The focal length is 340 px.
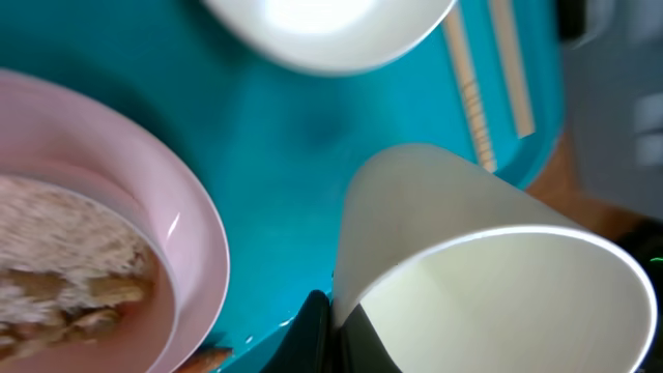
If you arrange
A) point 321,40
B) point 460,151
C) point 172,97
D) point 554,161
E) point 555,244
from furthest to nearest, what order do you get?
point 554,161 > point 460,151 > point 172,97 > point 321,40 > point 555,244

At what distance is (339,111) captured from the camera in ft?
0.609

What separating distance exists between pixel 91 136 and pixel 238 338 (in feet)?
0.518

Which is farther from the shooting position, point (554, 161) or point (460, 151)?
point (554, 161)

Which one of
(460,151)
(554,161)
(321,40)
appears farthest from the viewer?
(554,161)

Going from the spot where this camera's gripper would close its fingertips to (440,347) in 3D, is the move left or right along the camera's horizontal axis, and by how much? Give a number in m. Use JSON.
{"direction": "right", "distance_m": 0.041}

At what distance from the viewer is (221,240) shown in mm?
167

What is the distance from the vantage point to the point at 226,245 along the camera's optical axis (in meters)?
0.168

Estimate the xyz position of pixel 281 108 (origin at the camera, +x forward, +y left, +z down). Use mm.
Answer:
(174, 27, -41)

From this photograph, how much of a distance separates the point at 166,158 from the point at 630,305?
165mm

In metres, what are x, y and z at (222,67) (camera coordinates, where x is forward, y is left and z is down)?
(0.156, 0.052, -0.056)

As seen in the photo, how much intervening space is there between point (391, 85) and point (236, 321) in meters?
0.178

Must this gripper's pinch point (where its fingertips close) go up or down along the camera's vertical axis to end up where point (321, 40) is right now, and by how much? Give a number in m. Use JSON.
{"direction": "up", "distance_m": 0.088}

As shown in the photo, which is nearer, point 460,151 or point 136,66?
point 136,66

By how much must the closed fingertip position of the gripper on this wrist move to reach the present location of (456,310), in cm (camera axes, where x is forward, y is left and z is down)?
(3.3, -4.8, 1.3)

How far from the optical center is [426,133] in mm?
211

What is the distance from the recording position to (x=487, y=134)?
23.0 centimetres

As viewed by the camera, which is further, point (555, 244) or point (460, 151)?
point (460, 151)

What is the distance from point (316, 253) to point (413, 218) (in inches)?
5.72

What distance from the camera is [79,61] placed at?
0.137 metres

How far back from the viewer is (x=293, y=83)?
171 millimetres

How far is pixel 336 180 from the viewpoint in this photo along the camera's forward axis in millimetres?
203

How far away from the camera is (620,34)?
0.184 meters

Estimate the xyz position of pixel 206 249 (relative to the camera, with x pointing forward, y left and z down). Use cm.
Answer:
(17.3, 6.5, 3.2)

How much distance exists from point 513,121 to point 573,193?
11.6 centimetres

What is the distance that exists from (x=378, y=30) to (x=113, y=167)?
12.5 cm

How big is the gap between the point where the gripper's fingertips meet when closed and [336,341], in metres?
0.024
